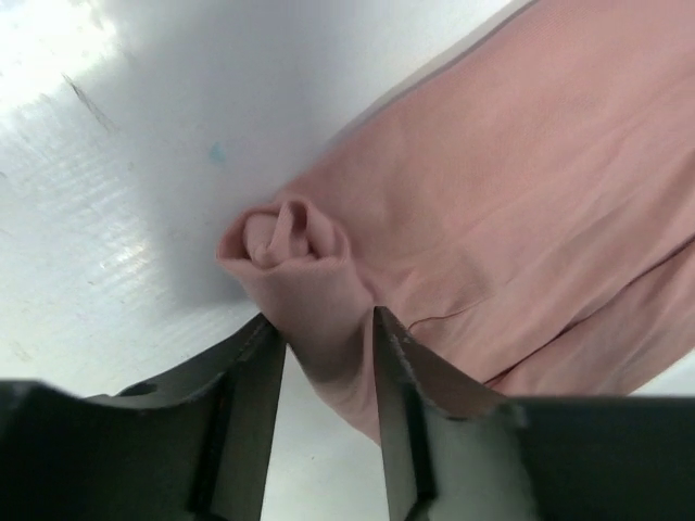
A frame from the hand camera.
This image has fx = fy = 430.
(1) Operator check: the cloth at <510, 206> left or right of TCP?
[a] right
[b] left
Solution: [a]
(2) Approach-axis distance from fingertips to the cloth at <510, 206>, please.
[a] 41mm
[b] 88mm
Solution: [a]
